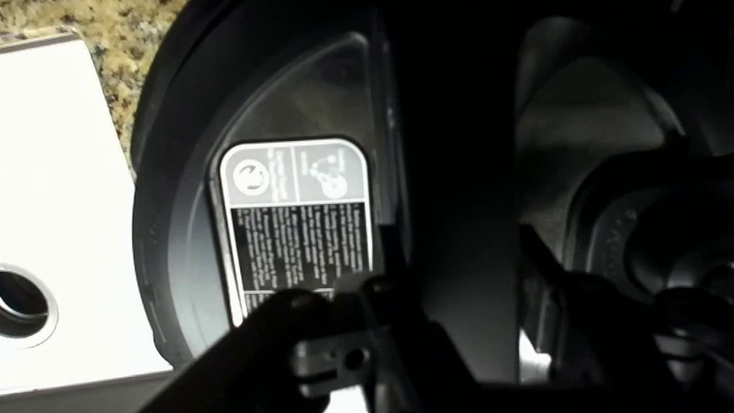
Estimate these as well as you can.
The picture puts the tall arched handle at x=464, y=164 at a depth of 5.6 inches.
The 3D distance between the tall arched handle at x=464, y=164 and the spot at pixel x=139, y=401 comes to 24.2 inches.
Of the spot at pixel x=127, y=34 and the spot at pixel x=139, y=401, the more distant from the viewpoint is the spot at pixel x=139, y=401.
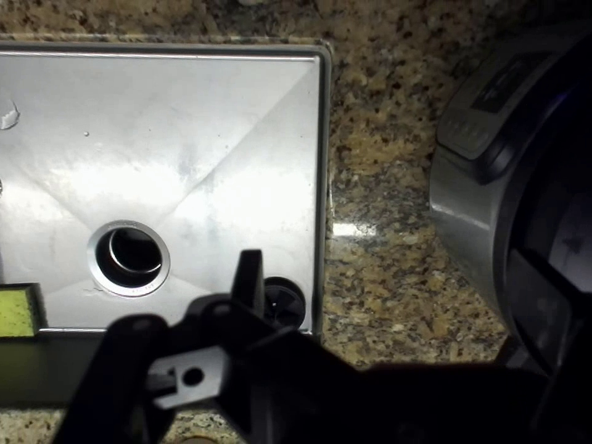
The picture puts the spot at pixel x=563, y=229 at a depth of 8.4 inches.
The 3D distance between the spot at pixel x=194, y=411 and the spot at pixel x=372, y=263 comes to 10.5 inches.
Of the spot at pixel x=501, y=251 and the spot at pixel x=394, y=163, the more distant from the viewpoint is the spot at pixel x=394, y=163.
